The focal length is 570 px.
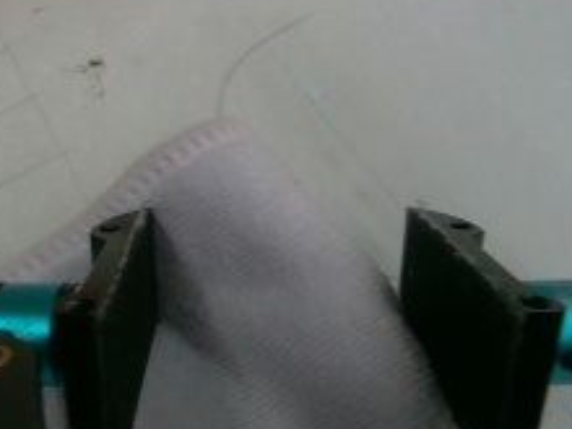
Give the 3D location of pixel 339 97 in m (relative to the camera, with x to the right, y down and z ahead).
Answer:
(0.012, -0.027, 0.136)

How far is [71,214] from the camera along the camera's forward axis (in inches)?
4.76

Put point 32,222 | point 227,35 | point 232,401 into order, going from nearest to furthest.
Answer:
1. point 232,401
2. point 32,222
3. point 227,35

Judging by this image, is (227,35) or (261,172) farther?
(227,35)

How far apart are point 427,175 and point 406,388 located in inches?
2.17

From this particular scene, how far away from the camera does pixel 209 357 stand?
0.297 ft

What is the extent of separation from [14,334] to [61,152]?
68mm

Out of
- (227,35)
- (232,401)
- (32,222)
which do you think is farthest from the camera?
(227,35)

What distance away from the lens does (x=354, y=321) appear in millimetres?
89

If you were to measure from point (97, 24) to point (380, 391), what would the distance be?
0.116 m

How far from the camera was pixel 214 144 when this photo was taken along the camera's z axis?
0.325 ft

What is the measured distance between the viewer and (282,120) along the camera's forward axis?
0.133 m

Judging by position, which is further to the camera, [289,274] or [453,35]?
[453,35]

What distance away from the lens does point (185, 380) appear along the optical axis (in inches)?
3.52

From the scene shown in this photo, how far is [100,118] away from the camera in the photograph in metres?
0.132

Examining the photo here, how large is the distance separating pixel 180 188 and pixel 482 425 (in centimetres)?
5.8

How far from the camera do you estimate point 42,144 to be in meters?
0.129

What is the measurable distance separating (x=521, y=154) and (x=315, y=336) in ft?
0.229

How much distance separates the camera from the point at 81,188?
12.4cm

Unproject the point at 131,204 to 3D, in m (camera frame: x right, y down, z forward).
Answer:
(-0.027, -0.002, 0.098)

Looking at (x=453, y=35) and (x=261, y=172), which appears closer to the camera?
(x=261, y=172)

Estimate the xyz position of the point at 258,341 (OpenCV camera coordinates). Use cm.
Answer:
(-0.4, 2.0, 9.0)

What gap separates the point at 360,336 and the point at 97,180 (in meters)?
0.070
